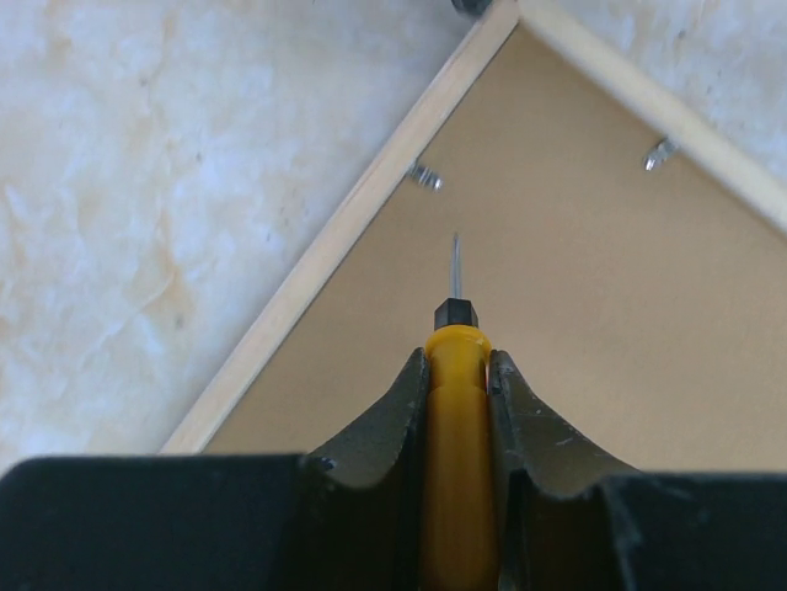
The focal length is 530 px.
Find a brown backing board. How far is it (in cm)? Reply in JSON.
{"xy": [684, 335], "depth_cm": 27.8}
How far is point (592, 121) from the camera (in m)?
0.269
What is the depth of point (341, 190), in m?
0.279
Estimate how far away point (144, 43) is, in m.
0.271
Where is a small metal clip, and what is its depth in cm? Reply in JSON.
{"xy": [667, 148], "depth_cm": 27.0}
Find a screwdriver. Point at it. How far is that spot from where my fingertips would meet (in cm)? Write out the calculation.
Where the fingertips would meet: pixel (463, 364), depth ≈ 14.9 cm
Screwdriver: pixel (460, 532), depth ≈ 9.1 cm
Ahead = object depth − fingertip depth = 9.1 − 14.9 = -5.8 cm
Right of the fingertips ≈ -0.1 cm
Down from the fingertips ≈ 2.2 cm
Distance = √(ahead² + right² + down²) = √((-5.8)² + (-0.1)² + 2.2²) = 6.2 cm
